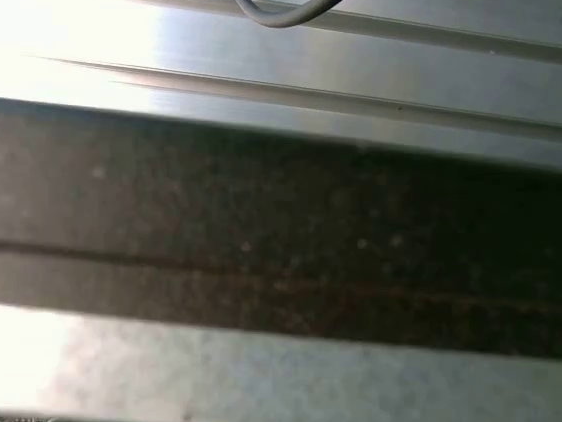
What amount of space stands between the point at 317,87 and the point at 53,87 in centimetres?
13.7

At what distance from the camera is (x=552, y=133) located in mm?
215

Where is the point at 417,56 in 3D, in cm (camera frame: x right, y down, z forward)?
(7.1, -8.0, 20.6)

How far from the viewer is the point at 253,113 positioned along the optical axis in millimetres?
211

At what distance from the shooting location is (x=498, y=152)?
0.713ft

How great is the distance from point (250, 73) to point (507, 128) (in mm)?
142

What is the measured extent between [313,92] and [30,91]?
0.148 meters

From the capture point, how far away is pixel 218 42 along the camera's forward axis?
204mm

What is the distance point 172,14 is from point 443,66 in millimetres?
141

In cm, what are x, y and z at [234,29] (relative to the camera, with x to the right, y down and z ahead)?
(-2.3, -9.2, 20.3)

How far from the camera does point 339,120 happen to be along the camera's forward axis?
21.3cm

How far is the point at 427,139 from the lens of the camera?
0.706 ft

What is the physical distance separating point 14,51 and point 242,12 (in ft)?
0.382

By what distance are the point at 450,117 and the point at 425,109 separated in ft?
0.048

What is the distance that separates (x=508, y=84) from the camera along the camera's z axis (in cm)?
21.0

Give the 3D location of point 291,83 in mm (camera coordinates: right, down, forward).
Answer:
(6, -66, 207)

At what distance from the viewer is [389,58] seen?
20.6 cm

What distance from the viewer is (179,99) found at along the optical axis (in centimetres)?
20.9
